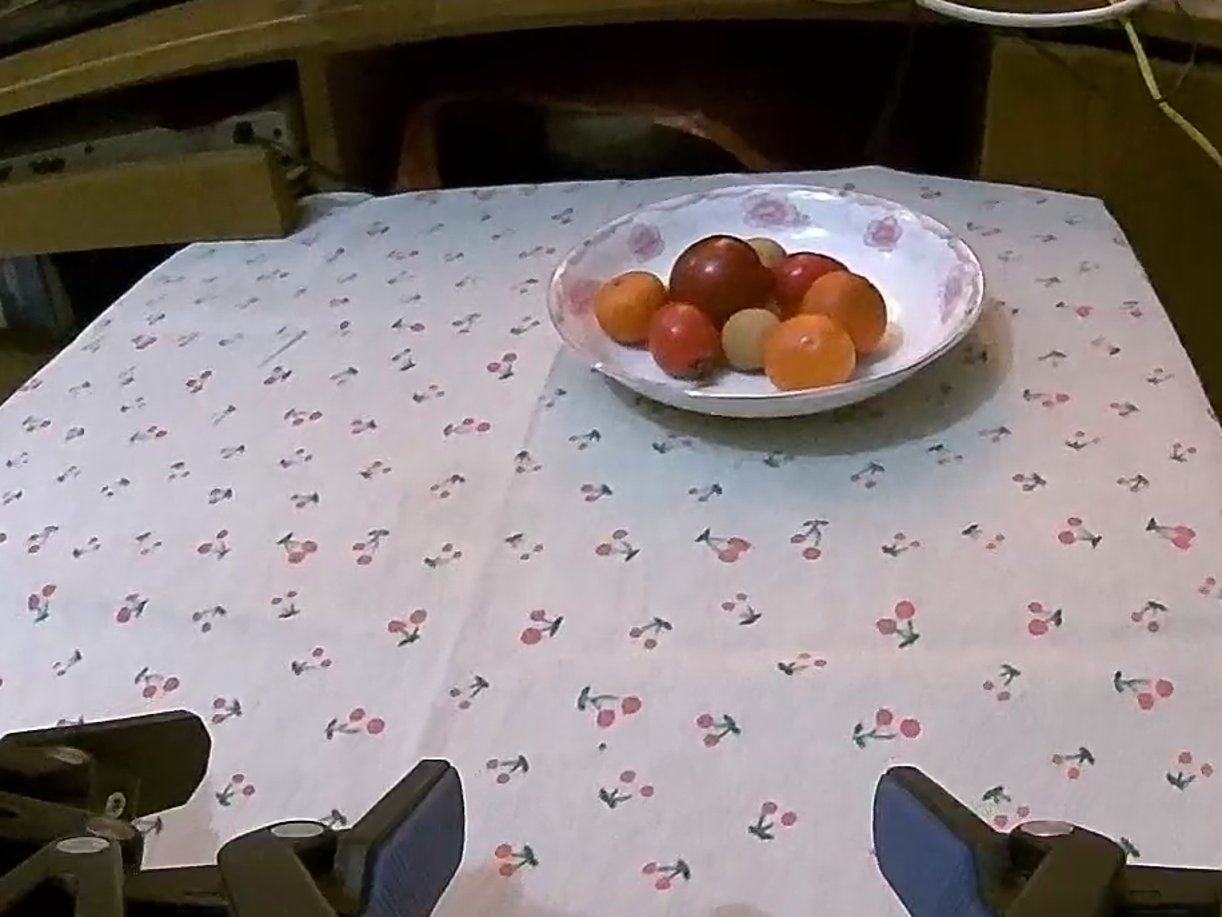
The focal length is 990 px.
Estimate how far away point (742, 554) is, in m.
0.328
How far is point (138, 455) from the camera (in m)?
0.396
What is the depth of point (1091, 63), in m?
0.466
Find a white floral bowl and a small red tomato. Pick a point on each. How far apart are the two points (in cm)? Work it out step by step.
White floral bowl: at (931, 280), depth ≈ 41.3 cm
Small red tomato: at (686, 341), depth ≈ 38.0 cm
Gap across the image ≈ 11.4 cm
Depth gap = 41.3 - 38.0 = 3.3 cm
Straight-line distance = √(gap across the image² + depth gap²) = √(11.4² + 3.3²) = 11.9 cm
